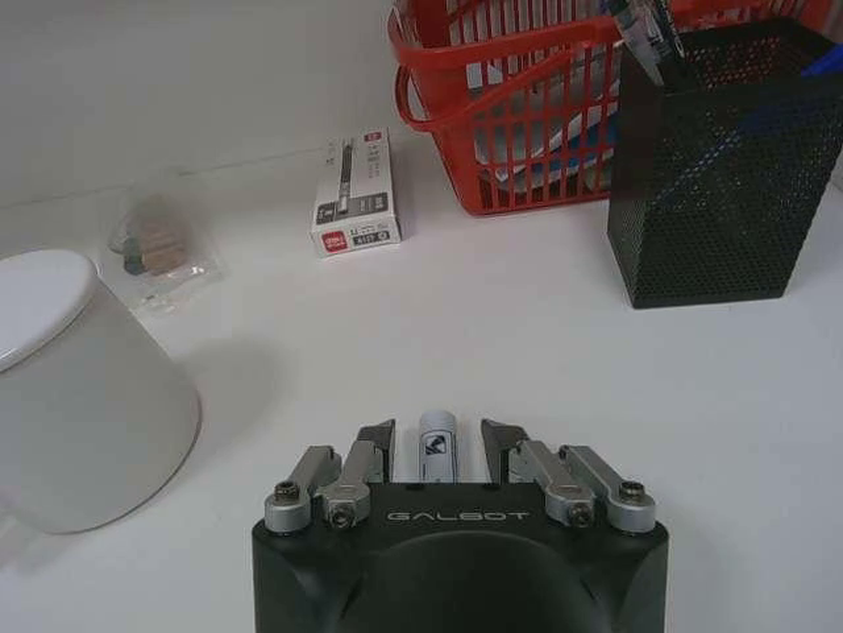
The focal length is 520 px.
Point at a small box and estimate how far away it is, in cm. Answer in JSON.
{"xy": [357, 197], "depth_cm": 36.0}
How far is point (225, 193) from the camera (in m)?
0.459
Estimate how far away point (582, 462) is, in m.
0.149
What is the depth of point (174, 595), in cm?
20.0
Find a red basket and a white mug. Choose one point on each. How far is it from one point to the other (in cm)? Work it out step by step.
Red basket: pixel (522, 124), depth ≈ 29.7 cm
White mug: pixel (77, 381), depth ≈ 19.5 cm
Gap across the image ≈ 23.5 cm
Depth gap = 29.7 - 19.5 = 10.2 cm
Distance = √(gap across the image² + depth gap²) = √(23.5² + 10.2²) = 25.6 cm
